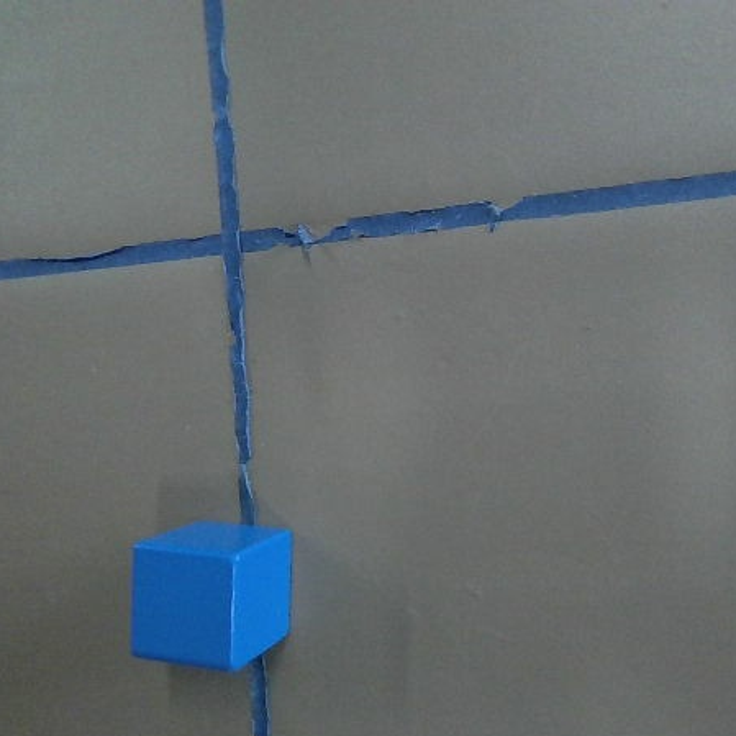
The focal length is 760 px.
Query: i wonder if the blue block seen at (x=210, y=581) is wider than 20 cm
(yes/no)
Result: No
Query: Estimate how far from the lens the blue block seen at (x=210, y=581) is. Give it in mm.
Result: The blue block seen at (x=210, y=581) sits about 306 mm away.
